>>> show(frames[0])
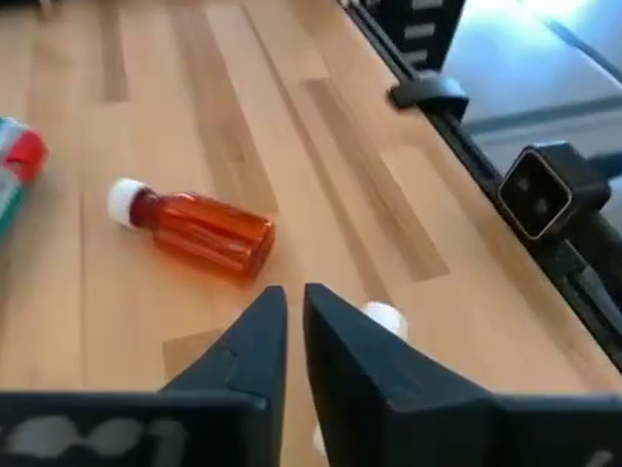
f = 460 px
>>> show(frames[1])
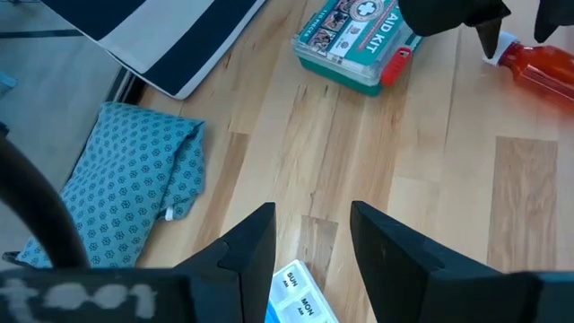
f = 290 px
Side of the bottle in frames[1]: right.
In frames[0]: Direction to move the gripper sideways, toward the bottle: left.
